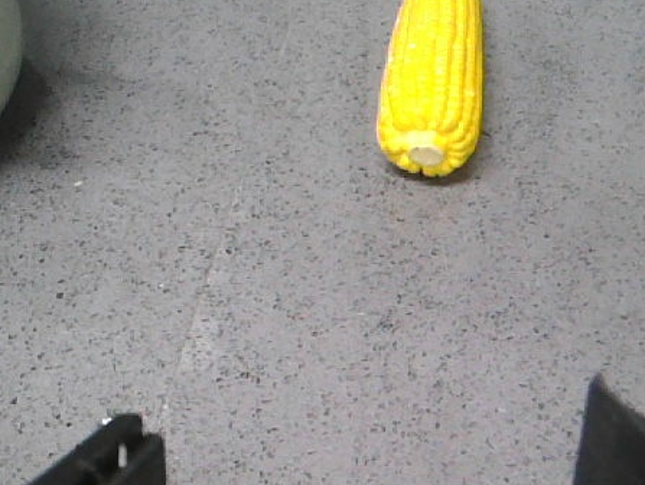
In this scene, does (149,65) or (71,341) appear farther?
(149,65)

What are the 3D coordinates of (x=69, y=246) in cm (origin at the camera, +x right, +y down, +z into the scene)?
(-11.9, 0.2, 34.3)

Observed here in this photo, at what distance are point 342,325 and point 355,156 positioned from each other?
10.5 cm

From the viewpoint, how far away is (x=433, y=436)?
10.89 inches

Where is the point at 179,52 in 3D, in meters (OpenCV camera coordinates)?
(-0.085, -0.113, 0.434)

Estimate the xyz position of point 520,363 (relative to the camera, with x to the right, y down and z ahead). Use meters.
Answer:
(0.083, 0.051, 0.296)

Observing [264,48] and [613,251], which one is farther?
[264,48]

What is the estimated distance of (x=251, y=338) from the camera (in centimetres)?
30.8

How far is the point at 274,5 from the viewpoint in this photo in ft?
1.519

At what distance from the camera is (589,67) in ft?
1.371

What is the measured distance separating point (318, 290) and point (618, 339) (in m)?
0.133

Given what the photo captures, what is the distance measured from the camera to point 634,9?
45.2 centimetres

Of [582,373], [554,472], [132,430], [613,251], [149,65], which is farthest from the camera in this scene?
[149,65]

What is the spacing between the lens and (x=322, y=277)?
32.7 cm

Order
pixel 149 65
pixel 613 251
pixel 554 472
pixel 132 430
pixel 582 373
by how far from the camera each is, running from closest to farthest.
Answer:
pixel 132 430, pixel 554 472, pixel 582 373, pixel 613 251, pixel 149 65

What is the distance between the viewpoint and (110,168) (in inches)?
14.73

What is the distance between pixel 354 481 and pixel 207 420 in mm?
64

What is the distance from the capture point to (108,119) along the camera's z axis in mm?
397

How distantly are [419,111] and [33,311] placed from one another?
19.7cm

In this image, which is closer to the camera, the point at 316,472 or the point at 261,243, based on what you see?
the point at 316,472

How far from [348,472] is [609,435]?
0.183m

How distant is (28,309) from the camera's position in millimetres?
320

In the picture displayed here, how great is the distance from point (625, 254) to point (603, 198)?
0.036m
